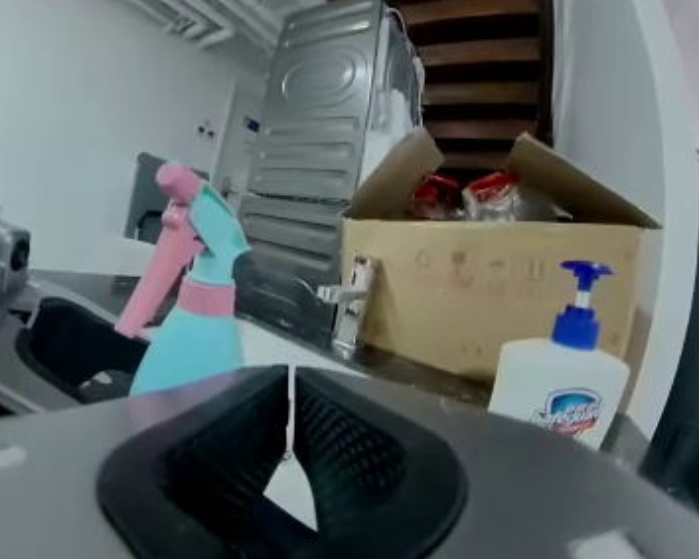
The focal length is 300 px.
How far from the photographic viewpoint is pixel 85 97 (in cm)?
127.3

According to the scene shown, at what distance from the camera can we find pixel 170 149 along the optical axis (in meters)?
1.955

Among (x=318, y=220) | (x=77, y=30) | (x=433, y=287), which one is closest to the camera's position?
(x=433, y=287)

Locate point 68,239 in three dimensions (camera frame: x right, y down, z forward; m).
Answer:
(-1.887, -0.194, 1.476)

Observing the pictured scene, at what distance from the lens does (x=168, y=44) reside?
1616mm

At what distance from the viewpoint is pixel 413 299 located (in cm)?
55.0

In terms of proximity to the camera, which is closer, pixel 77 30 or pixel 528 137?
pixel 528 137

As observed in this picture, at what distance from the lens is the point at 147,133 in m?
1.743

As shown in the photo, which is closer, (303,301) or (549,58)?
(303,301)

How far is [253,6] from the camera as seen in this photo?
143.4 cm

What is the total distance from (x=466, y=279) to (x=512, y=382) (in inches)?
12.64

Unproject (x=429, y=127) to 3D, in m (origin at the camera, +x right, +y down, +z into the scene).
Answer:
(0.602, -1.054, 1.959)

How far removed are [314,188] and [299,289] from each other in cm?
33.5

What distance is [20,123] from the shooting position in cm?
97.7

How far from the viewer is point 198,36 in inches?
67.61

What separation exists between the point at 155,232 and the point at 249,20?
5.664 feet

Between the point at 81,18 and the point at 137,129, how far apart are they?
3.029 ft

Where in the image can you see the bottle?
[182,299]
